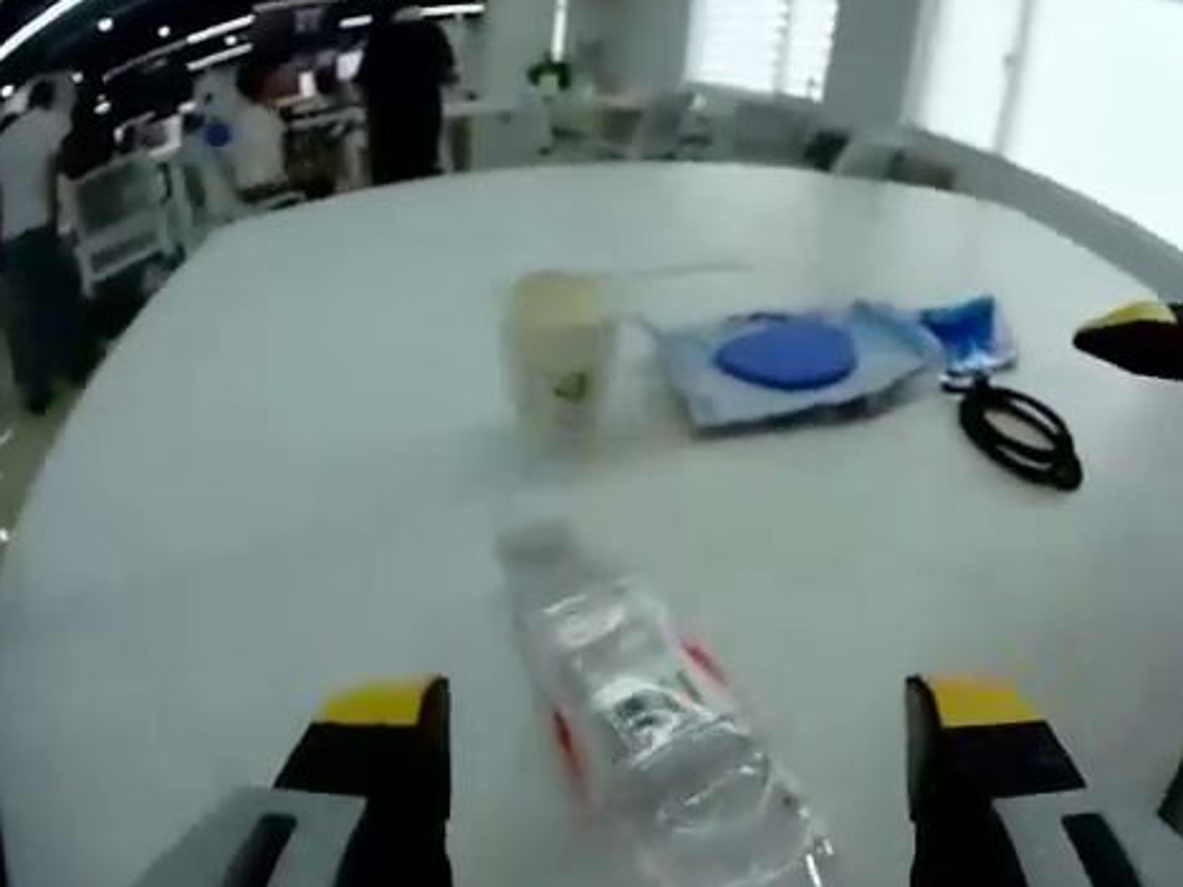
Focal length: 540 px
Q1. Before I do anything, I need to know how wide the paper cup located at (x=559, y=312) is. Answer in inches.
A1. 2.1 inches.

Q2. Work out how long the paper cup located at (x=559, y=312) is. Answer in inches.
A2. 3.8 inches.

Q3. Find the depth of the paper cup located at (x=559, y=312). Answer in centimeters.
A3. 25.2 centimeters.

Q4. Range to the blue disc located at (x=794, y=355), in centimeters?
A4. 36.2 centimeters.

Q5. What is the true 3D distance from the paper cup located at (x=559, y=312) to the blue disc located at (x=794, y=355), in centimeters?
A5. 17.7 centimeters.

